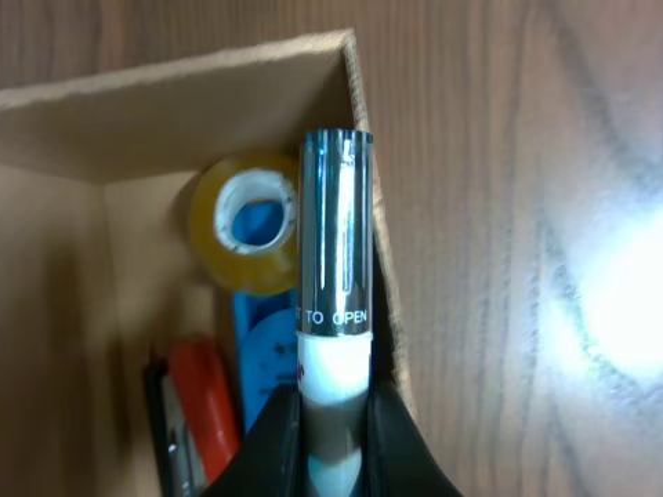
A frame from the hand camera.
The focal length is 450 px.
Can you tell me whether pixel column 50, row 214 or pixel column 131, row 373 is closer to the camera? Pixel column 50, row 214
How far from the camera would you say pixel column 130, row 35 is? Give it in cm. Roughly is fine. Say it as you would aloud. Twenty-two centimetres
Give the depth of pixel column 118, row 167 relative to the camera. Give it in cm. Roughly is fine. Say it as you would aloud. Nineteen centimetres
If I'm looking through this camera, how far away is pixel column 130, row 325? Give it in cm. Roughly is fine. Say it as you would aloud. Twenty-one centimetres
Who is nearer to the camera, pixel column 289, row 413 or pixel column 409, row 290? Pixel column 289, row 413
